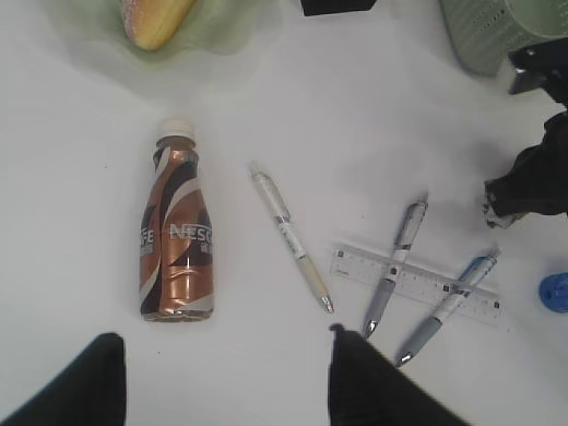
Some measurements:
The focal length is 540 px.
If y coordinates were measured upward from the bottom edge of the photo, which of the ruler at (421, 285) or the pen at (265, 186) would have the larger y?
the pen

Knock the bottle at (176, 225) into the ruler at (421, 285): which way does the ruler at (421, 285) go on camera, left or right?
right

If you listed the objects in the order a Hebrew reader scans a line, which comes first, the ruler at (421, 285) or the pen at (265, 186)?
the ruler

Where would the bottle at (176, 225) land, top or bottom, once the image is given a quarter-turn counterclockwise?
bottom

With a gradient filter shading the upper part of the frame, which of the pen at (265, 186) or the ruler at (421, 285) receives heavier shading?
the pen

